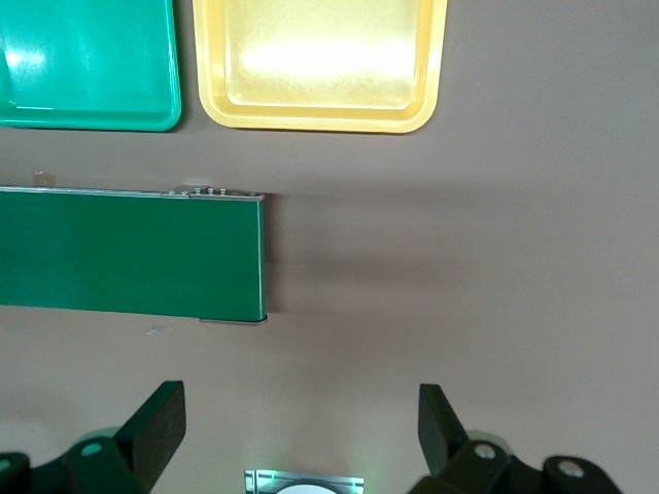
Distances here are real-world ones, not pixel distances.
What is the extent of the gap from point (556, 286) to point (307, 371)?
14.22 inches

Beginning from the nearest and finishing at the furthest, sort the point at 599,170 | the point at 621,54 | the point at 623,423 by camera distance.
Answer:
the point at 621,54 < the point at 599,170 < the point at 623,423

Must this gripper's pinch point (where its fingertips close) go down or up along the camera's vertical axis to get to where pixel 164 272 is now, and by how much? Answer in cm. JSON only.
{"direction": "up", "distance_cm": 3.2}

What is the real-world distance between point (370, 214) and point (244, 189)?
0.163 metres

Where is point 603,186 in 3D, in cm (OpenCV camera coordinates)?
(32.5, -7.4, 47.3)

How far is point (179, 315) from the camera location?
1.608ft

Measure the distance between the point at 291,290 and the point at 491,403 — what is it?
337mm

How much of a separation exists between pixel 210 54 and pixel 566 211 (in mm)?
457

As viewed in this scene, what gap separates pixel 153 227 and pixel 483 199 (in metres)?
0.394

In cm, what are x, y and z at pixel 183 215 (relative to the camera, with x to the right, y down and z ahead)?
(-16.8, -3.8, 45.0)

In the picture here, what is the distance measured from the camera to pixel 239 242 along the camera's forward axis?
0.457 metres

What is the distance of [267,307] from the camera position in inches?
21.94

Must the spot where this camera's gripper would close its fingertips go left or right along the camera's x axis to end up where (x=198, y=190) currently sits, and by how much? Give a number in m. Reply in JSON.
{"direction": "left", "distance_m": 0.142}

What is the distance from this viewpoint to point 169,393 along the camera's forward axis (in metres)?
0.137

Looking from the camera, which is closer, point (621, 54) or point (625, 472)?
point (621, 54)

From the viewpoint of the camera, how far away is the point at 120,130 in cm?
47.4

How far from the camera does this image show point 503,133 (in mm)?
462

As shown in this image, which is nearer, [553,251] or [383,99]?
[383,99]

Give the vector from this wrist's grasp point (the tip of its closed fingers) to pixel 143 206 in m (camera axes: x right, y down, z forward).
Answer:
(-0.203, -0.108, 0.285)

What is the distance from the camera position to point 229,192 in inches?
19.81

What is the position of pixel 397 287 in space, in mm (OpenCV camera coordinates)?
(88, 52, 534)

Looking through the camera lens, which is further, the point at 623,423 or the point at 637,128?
the point at 623,423

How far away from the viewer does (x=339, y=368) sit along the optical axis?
1.906 ft

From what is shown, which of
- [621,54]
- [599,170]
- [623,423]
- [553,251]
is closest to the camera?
[621,54]

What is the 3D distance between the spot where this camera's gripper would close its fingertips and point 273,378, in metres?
0.458

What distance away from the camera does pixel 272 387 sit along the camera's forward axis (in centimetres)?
60.1

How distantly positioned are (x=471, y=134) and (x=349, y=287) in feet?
0.801
